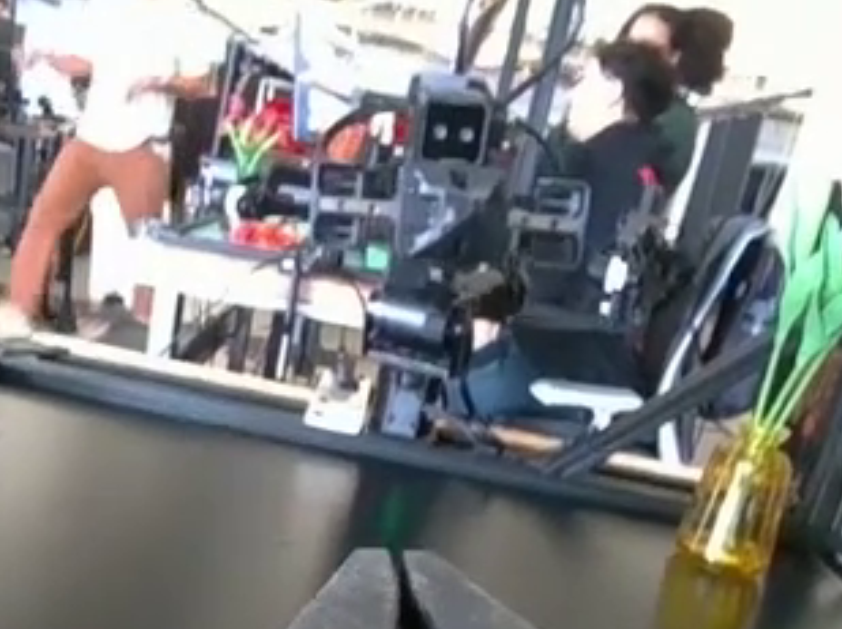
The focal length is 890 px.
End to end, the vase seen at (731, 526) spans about 0.110 meters.
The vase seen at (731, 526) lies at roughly 0.645 meters from the camera.
